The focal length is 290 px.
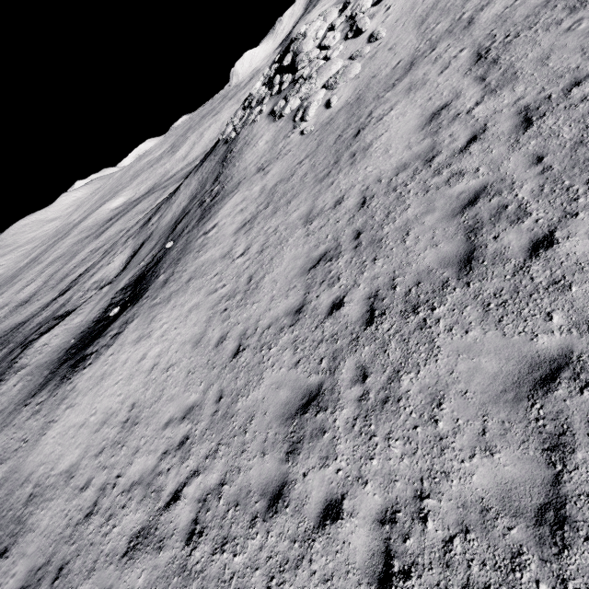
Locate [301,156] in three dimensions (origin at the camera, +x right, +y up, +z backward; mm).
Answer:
(315, 6281, -13445)

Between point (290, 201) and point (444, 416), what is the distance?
952 cm

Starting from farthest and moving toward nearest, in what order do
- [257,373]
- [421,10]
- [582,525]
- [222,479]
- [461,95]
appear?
1. [421,10]
2. [461,95]
3. [257,373]
4. [222,479]
5. [582,525]

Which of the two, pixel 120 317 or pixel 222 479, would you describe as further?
pixel 120 317

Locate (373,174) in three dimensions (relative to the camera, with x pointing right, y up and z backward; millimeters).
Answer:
(2530, 3861, -9469)

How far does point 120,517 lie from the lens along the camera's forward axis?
7445mm

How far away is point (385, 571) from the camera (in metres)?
4.06

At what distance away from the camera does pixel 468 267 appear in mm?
5820

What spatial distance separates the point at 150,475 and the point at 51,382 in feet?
36.8

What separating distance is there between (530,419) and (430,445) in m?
1.40

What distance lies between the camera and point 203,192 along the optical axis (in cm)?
2088

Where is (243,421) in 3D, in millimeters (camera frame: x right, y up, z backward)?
(-1213, -3004, -6992)

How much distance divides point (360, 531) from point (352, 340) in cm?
330

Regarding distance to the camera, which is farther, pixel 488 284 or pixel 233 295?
pixel 233 295

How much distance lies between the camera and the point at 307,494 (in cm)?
523

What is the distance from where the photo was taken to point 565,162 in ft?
19.1

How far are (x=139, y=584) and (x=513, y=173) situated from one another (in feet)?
38.6

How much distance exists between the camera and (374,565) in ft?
13.7

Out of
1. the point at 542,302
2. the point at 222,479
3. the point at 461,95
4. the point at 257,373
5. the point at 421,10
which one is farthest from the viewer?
the point at 421,10

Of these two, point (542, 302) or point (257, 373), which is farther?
point (257, 373)

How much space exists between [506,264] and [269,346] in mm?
5578

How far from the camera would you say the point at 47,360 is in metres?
18.7

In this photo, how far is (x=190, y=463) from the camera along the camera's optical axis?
7.20 m
